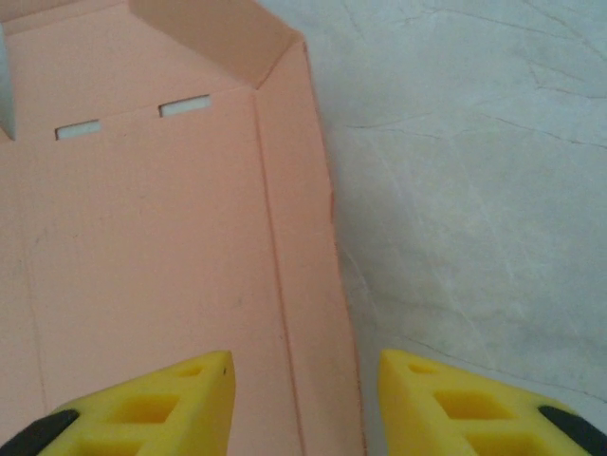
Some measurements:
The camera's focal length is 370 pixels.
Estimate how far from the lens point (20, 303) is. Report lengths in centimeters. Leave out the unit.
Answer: 15.0
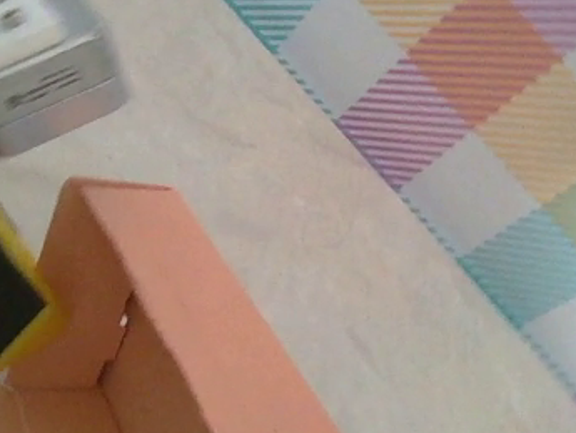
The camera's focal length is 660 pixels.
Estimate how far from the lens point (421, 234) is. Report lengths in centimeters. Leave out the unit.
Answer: 59.2
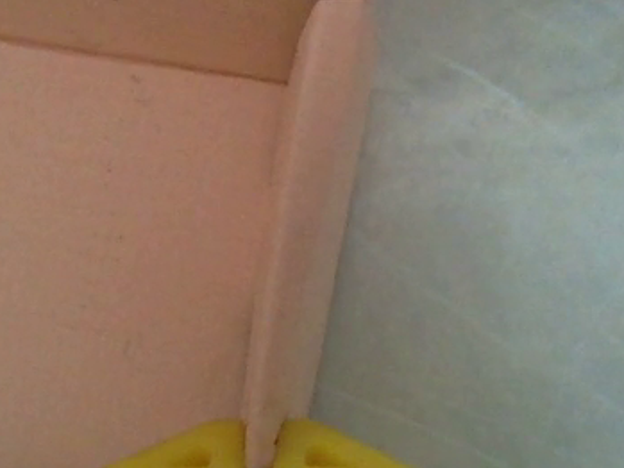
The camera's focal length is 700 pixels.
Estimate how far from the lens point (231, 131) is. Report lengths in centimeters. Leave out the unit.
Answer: 12.4
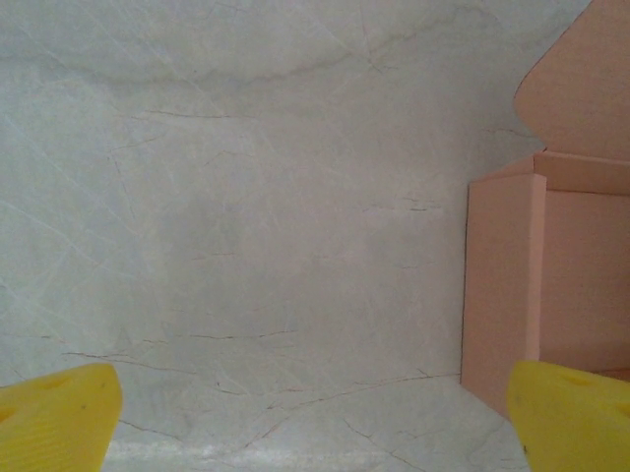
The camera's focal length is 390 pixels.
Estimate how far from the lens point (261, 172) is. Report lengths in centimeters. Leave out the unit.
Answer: 16.2
